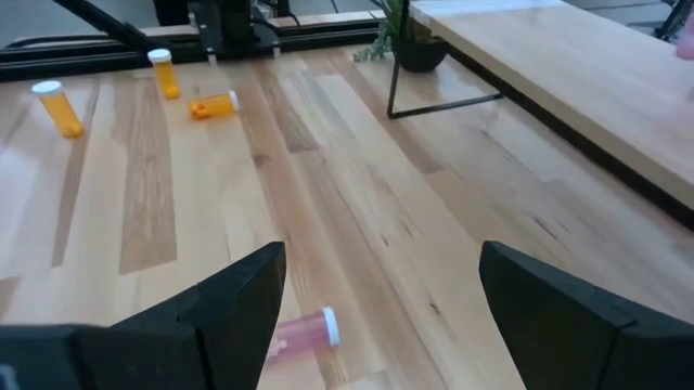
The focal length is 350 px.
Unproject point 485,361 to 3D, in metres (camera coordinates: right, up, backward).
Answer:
(0.098, -0.120, -0.255)

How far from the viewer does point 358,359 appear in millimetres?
252

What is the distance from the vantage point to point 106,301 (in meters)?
0.272

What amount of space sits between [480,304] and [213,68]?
532 mm

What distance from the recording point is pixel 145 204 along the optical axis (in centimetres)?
34.9

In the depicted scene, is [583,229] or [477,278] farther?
[583,229]

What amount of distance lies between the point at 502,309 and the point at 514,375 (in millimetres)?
200

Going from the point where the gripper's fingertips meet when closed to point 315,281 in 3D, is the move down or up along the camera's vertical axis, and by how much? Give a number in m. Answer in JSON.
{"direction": "down", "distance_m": 0.053}

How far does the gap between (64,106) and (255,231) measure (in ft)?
0.942

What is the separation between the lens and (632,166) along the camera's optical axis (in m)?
0.207

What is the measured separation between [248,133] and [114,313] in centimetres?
25.2

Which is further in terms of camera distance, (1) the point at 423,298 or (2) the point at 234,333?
(1) the point at 423,298

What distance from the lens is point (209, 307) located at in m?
0.064

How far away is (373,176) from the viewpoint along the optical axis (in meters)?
0.398

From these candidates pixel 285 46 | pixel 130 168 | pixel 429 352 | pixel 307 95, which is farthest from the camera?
pixel 285 46

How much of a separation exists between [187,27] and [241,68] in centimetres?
21.3

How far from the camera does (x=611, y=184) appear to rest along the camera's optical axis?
0.410m

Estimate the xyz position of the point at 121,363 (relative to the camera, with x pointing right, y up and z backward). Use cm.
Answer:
(-2.7, -2.0, -4.1)

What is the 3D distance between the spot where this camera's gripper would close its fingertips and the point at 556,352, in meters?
0.051

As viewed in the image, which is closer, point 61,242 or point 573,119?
point 573,119

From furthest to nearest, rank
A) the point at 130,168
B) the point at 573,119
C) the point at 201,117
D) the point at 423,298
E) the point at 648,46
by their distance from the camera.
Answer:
1. the point at 201,117
2. the point at 130,168
3. the point at 648,46
4. the point at 423,298
5. the point at 573,119

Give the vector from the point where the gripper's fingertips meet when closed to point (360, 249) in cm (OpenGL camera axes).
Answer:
(-0.2, -3.0, -21.3)

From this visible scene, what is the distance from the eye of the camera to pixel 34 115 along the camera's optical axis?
0.453 m

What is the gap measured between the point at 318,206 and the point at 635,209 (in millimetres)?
347

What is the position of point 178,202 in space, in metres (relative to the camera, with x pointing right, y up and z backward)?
(-0.176, -0.005, -0.354)

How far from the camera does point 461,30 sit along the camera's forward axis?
330mm

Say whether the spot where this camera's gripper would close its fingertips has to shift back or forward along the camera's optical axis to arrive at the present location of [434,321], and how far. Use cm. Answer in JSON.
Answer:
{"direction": "forward", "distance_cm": 16.6}
